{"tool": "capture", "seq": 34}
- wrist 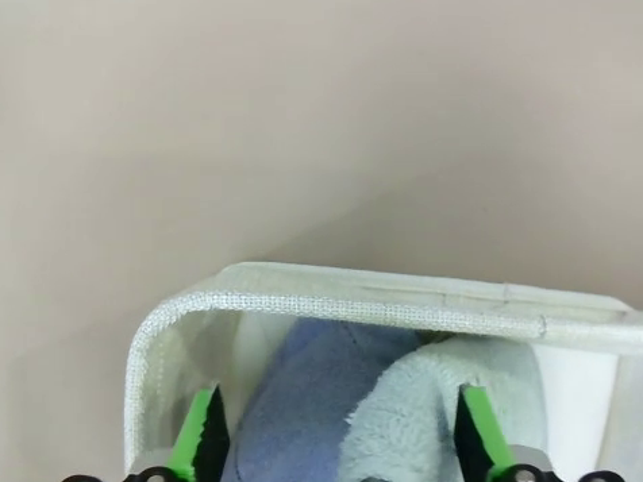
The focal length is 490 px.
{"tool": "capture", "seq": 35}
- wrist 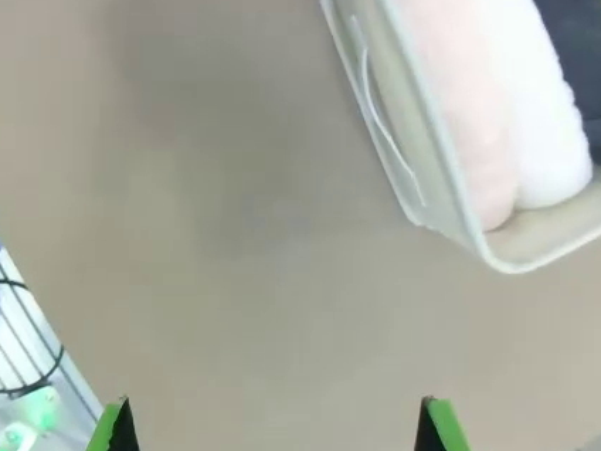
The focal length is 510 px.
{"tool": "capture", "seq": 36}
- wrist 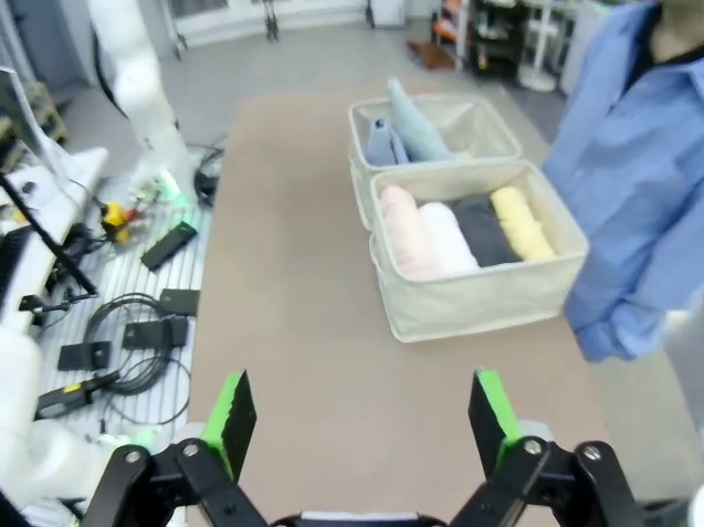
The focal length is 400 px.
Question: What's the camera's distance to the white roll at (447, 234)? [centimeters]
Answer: 59.2 centimeters.

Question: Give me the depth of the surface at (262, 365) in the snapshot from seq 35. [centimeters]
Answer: 43.5 centimeters.

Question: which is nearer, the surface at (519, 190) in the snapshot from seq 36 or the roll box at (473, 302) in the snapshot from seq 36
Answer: The roll box at (473, 302) in the snapshot from seq 36.

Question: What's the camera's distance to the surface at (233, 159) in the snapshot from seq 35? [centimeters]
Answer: 38.5 centimeters.

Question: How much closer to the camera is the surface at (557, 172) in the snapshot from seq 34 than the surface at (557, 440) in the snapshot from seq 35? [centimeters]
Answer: 23.8 centimeters.

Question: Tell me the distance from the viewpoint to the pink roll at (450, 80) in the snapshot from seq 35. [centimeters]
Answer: 29.1 centimeters.

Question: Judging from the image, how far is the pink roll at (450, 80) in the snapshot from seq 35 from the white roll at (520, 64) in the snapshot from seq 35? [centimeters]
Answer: 6.3 centimeters.

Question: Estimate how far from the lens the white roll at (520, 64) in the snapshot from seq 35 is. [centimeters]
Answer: 31.0 centimeters.

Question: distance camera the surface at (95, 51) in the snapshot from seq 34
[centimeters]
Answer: 29.1 centimeters.

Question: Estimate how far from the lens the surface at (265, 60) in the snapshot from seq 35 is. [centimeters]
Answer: 36.9 centimeters.

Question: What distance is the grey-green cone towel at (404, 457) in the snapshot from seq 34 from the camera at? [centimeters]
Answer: 12.4 centimeters.

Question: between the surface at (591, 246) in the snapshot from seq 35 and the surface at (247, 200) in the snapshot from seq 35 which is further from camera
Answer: The surface at (591, 246) in the snapshot from seq 35.

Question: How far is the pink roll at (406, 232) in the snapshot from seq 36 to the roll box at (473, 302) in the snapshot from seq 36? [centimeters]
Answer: 14.2 centimeters.

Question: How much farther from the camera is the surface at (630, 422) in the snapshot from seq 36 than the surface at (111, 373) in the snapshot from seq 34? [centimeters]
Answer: 95.9 centimeters.

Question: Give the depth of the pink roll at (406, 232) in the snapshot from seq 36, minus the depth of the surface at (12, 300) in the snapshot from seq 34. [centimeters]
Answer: 28.5 centimeters.

